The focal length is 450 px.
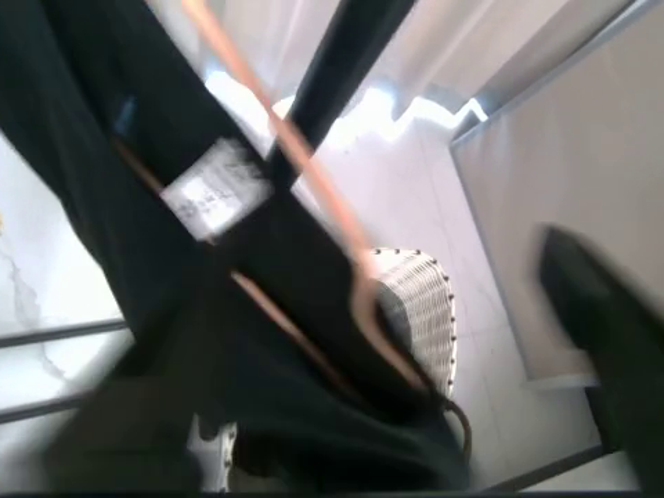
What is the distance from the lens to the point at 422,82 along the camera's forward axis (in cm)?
137.3

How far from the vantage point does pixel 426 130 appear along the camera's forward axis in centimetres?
147.1

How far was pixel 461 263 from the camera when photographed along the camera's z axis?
4.459ft

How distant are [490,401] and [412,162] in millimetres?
756

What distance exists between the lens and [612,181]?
1.046m

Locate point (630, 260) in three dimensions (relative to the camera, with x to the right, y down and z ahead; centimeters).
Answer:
(71.1, 2.8, 101.9)

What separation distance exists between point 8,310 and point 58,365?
151 millimetres

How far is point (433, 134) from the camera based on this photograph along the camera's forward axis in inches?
58.20

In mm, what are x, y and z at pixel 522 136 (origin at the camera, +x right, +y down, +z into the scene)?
(557, -330, 1273)

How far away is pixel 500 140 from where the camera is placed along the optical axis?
1348mm

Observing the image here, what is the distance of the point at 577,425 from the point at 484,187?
31.09 inches

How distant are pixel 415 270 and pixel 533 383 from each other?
742 mm

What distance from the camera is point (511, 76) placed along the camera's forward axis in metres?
1.316

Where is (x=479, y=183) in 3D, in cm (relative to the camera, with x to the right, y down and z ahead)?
(48.2, -21.5, 143.5)

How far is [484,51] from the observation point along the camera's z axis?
48.40 inches

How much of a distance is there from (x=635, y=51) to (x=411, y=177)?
0.652 meters

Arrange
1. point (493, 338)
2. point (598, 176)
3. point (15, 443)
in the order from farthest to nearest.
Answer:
point (493, 338), point (598, 176), point (15, 443)

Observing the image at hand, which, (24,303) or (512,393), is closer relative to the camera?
(24,303)

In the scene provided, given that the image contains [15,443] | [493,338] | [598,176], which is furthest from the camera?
[493,338]

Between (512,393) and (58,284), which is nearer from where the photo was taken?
(58,284)

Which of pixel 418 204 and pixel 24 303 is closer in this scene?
pixel 24 303

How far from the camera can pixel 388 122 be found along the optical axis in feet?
4.670

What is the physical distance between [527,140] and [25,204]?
1.276 meters
